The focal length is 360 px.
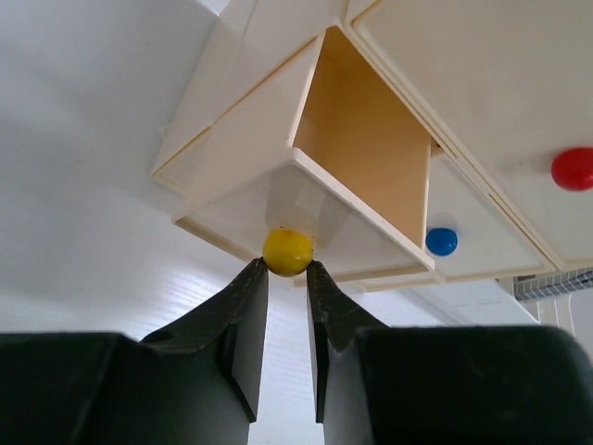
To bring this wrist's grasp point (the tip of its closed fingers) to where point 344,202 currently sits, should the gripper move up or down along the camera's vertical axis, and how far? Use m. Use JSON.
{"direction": "up", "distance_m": 0.024}

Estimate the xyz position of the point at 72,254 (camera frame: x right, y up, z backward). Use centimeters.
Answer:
(-12.1, -1.4, -19.2)

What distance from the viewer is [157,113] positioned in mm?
246

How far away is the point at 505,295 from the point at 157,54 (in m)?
0.39

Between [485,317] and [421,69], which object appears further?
[485,317]

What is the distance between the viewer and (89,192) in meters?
0.20

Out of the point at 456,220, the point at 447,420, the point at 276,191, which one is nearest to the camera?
the point at 447,420

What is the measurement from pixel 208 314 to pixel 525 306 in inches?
17.47

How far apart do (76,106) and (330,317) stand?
20.8 centimetres

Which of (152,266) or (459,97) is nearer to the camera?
(459,97)

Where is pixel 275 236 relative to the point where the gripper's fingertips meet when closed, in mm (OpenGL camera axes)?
(-3, 13, 16)

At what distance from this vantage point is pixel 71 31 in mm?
218

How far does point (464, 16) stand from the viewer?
4.29 inches

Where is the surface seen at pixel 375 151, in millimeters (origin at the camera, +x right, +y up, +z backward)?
(38, 38, -180)

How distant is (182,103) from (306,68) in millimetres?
165

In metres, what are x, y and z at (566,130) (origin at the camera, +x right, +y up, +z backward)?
(0.106, 0.038, -0.142)

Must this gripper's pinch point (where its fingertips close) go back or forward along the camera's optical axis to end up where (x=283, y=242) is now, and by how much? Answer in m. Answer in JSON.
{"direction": "back", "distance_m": 0.018}

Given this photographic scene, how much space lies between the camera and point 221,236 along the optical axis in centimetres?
15.1

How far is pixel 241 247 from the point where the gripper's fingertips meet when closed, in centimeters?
2.2

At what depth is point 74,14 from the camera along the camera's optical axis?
222 millimetres

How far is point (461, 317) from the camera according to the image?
17.78 inches

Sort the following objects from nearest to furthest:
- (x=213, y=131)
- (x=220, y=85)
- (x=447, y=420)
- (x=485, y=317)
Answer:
(x=447, y=420)
(x=213, y=131)
(x=220, y=85)
(x=485, y=317)

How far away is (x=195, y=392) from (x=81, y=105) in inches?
8.76

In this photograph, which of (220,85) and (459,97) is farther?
(220,85)

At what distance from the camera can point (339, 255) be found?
0.14 meters

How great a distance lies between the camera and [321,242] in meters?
0.14

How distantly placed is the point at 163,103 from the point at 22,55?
0.08 meters
